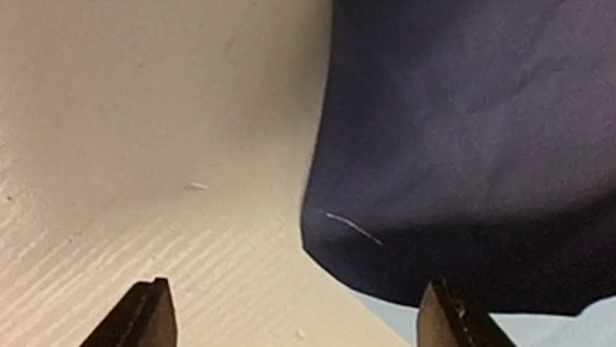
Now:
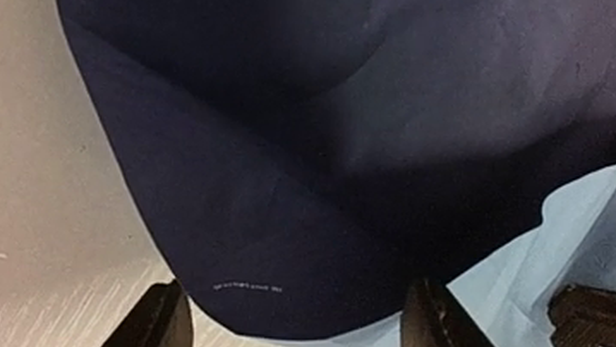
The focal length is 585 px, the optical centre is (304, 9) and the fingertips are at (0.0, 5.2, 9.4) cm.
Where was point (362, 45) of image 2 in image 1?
[517, 81]
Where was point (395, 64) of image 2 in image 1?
[533, 102]
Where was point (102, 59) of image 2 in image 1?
[348, 45]
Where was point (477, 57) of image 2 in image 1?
[588, 113]
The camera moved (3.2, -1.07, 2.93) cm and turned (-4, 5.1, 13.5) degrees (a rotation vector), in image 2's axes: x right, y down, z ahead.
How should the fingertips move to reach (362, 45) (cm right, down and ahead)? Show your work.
Match in image 1: (517, 81)
Lens distortion: too large to triangulate
Depth by eye ≈ 11.9 cm
Right of the camera = (x − centre x) × depth / focal length = (362 − 304) × 11.9 / 585 = 1.2 cm
Down from the camera = (y − centre y) × depth / focal length = (45 − 9) × 11.9 / 585 = 0.7 cm
From the fingertips = (right, down, depth) − fingertips = (1.2, 0.7, 11.9) − (0.0, 5.2, 9.4) = (1.2, -4.5, 2.5) cm
Between the fingers? no
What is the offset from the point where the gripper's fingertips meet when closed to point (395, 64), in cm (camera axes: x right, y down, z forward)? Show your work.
Match in image 1: (533, 102)
Lens distortion: too large to triangulate
Depth by eye ≈ 12.5 cm
Right of the camera = (x − centre x) × depth / focal length = (395 − 304) × 12.5 / 585 = 1.9 cm
Down from the camera = (y − centre y) × depth / focal length = (64 − 9) × 12.5 / 585 = 1.2 cm
From the fingertips = (right, down, depth) − fingertips = (1.9, 1.2, 12.5) − (0.0, 5.2, 9.4) = (1.9, -4.0, 3.1) cm
Between the fingers? no
